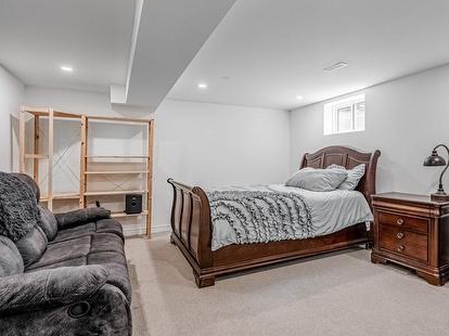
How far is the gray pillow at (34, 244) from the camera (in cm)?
193.6
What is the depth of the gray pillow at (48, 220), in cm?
252.3
